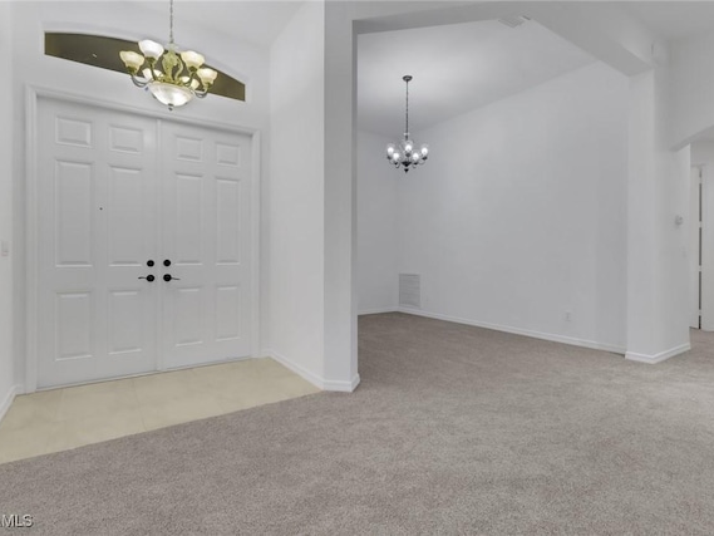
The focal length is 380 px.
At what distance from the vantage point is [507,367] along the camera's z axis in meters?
3.88

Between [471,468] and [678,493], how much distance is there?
0.93 metres

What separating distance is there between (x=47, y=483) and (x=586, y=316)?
17.4ft

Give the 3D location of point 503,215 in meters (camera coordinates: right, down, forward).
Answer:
(2.22, -0.80, 5.81)

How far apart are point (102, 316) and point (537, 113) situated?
579 centimetres

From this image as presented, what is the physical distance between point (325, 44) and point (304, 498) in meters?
3.22

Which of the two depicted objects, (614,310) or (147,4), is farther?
(614,310)

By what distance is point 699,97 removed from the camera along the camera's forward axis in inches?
160

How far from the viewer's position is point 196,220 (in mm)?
3801

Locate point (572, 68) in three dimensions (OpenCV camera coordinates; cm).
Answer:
(272, -252, 486)

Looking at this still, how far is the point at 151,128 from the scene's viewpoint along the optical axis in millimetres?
3559

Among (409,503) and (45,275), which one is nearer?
(409,503)

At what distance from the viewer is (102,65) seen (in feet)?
10.9

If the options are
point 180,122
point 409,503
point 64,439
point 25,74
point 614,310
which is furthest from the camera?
point 614,310

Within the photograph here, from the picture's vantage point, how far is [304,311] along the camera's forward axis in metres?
3.51

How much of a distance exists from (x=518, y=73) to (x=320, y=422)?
489cm

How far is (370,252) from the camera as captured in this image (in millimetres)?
7365

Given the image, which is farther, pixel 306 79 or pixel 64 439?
pixel 306 79

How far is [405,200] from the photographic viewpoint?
755cm

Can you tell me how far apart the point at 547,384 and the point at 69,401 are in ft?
12.9

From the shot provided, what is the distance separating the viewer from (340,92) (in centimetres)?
311

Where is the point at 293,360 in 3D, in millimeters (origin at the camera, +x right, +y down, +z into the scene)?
(-631, 912, 3708)

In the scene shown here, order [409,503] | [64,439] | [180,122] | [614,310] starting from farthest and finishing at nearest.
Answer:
[614,310] > [180,122] > [64,439] > [409,503]
